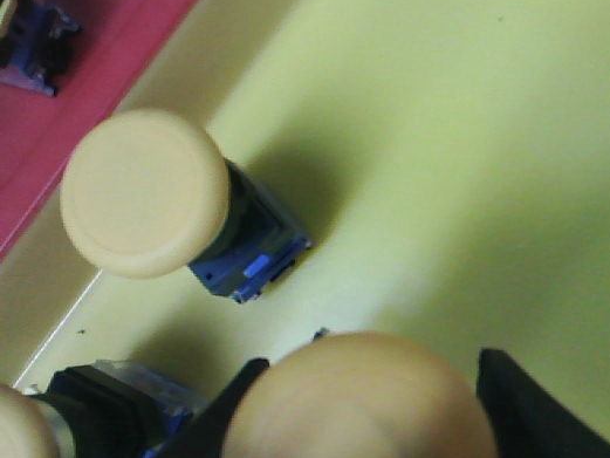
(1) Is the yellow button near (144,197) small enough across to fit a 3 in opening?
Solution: yes
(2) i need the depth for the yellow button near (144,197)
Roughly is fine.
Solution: 5 in
